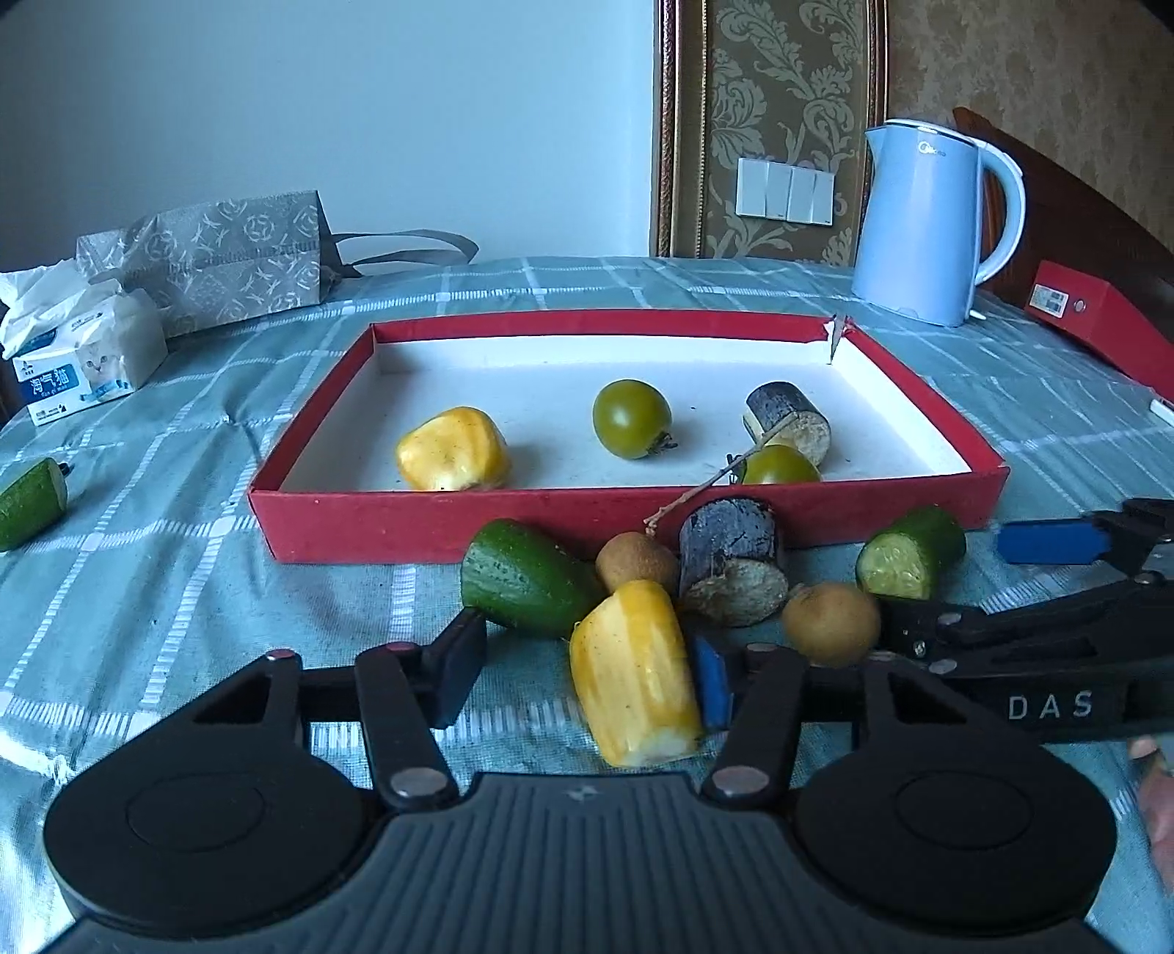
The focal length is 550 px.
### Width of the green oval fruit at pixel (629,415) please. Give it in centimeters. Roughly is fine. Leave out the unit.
3

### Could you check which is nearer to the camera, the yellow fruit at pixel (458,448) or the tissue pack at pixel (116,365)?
yellow fruit

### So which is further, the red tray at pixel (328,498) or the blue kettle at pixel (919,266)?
blue kettle

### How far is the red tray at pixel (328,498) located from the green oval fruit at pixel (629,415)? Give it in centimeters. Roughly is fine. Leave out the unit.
13

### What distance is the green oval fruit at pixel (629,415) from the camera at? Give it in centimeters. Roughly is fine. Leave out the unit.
23

